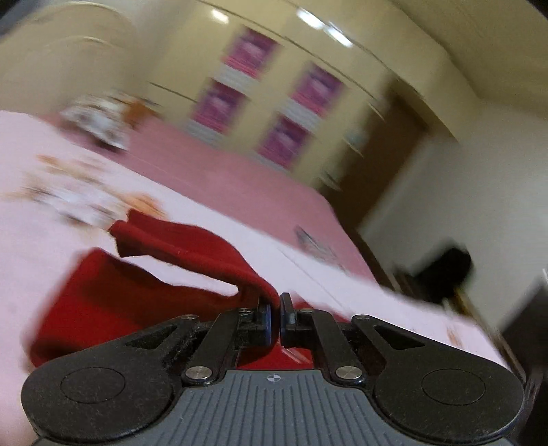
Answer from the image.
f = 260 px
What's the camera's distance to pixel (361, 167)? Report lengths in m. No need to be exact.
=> 3.1 metres.
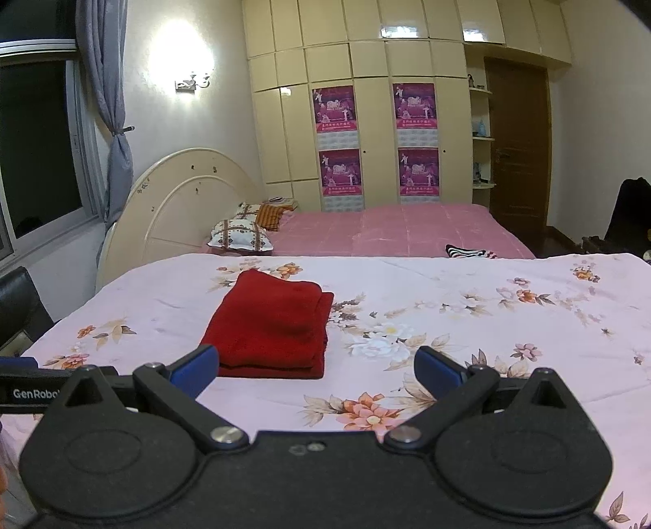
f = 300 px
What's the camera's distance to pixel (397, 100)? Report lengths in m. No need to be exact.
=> 2.4 metres.
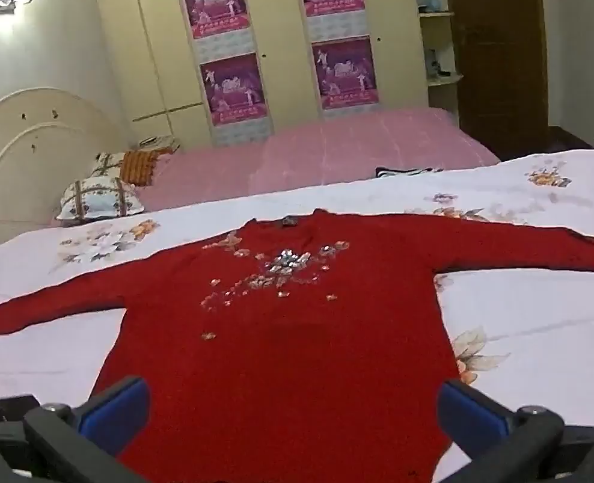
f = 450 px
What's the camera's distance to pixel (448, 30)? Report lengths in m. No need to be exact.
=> 3.1 metres.
